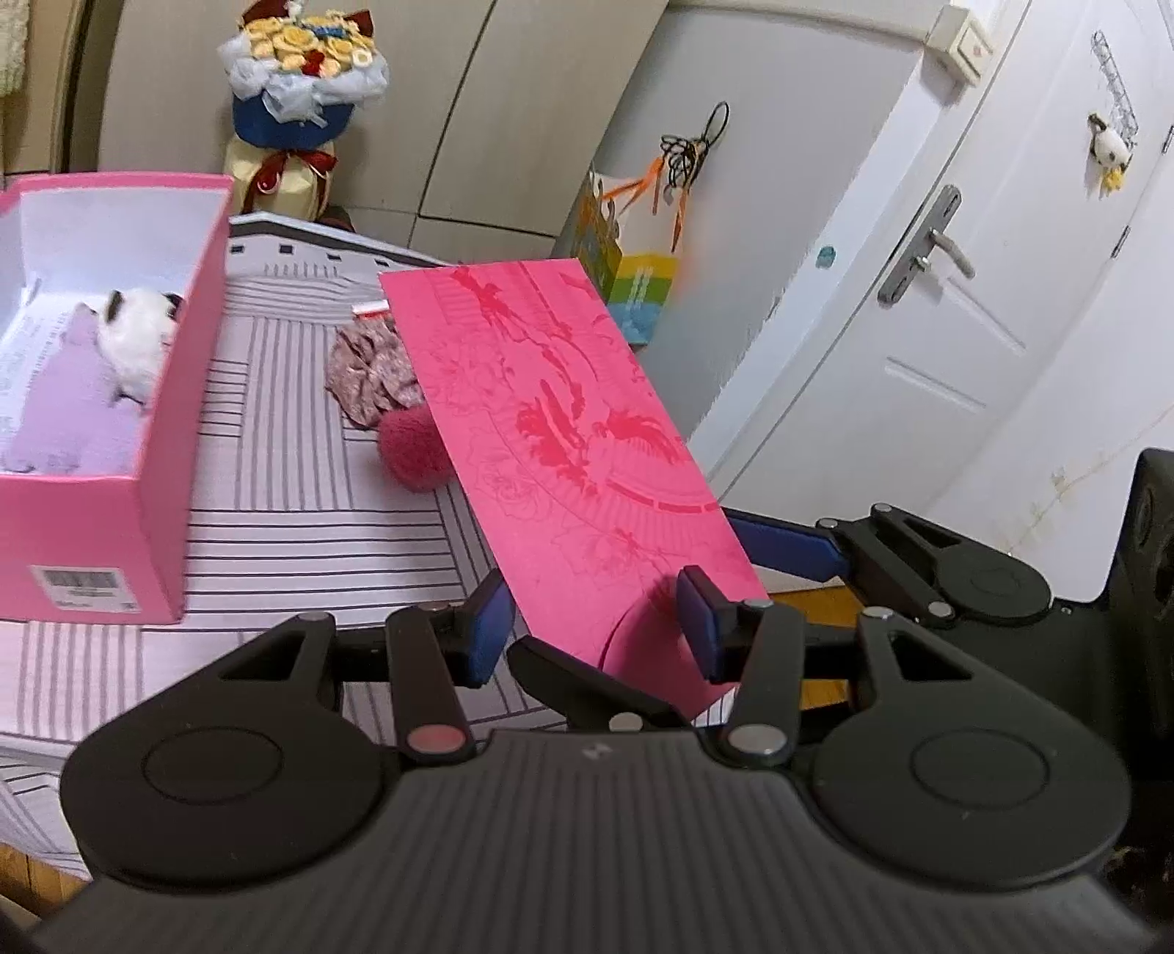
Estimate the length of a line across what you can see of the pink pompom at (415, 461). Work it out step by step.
True size: about 5.7 cm
Edges: (395, 410), (428, 492)
Apparent size = sqrt((428 - 395)^2 + (492 - 410)^2) = 88 px
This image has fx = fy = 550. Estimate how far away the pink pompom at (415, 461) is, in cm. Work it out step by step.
Depth = focal length * true size / apparent size = 550 * 5.7 / 88 = 35.6 cm
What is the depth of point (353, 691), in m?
0.228
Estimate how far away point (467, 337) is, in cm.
18.4
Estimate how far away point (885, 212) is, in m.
0.647
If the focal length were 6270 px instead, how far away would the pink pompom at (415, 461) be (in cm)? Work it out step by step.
Depth = focal length * true size / apparent size = 6270 * 5.7 / 88 = 406.1 cm
